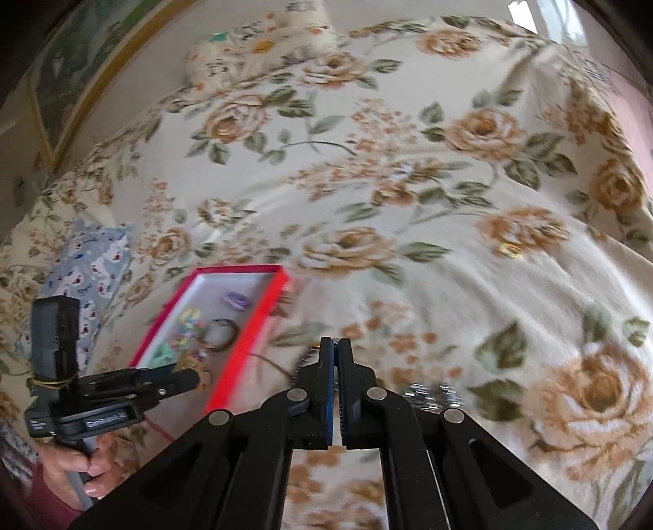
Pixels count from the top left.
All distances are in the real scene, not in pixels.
Straight-line distance, point (435, 229) to point (180, 104): 72.8 centimetres.
Checking point (541, 258) against point (180, 104), the one with less depth is point (541, 258).
Ranking point (202, 356) and point (500, 279) by depth, the farther comes out as point (202, 356).
In camera coordinates, point (435, 229) has a depth of 34.6 centimetres.
